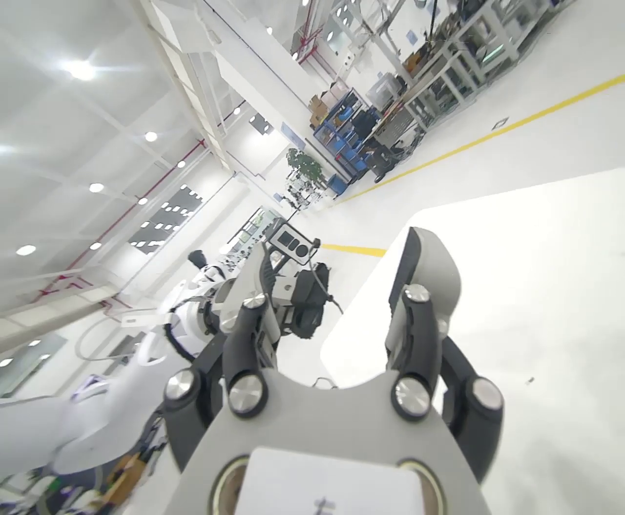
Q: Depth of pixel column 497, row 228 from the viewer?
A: 46.9 centimetres
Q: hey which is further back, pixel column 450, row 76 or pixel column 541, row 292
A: Pixel column 450, row 76
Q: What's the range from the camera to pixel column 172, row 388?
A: 6.8 centimetres
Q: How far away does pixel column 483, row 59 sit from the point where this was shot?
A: 301.2 centimetres
